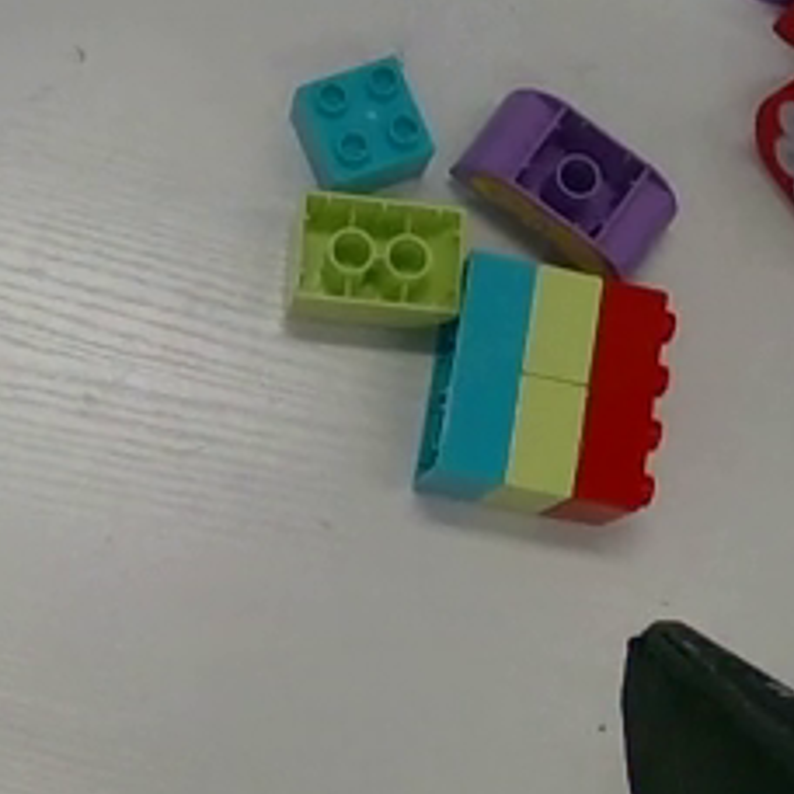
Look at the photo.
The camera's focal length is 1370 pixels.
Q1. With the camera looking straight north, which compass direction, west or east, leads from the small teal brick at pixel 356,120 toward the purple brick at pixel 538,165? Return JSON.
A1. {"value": "east"}

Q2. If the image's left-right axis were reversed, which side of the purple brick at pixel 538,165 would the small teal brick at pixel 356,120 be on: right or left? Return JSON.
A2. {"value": "right"}

